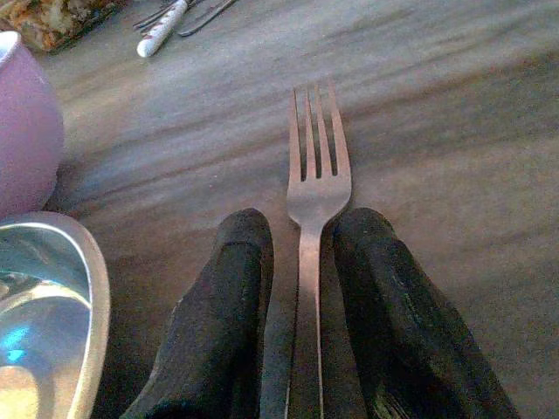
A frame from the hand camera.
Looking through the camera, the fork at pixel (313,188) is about 12.8 centimeters away.
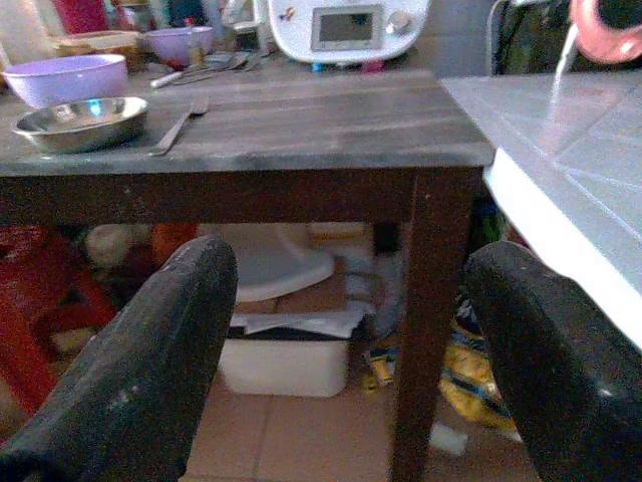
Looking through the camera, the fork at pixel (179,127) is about 45.6 centimeters away.
